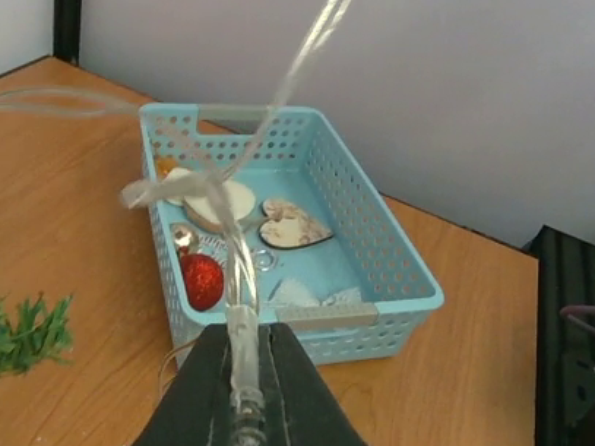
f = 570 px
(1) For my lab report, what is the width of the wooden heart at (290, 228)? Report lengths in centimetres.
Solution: 6.7 cm or so.
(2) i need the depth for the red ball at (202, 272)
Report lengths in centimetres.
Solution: That's 47.1 cm.
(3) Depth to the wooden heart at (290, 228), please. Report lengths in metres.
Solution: It's about 0.597 m away.
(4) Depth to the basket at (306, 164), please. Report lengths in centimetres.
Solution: About 67.5 cm.
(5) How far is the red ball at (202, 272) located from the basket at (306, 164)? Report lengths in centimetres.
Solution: Best guess: 24.6 cm.
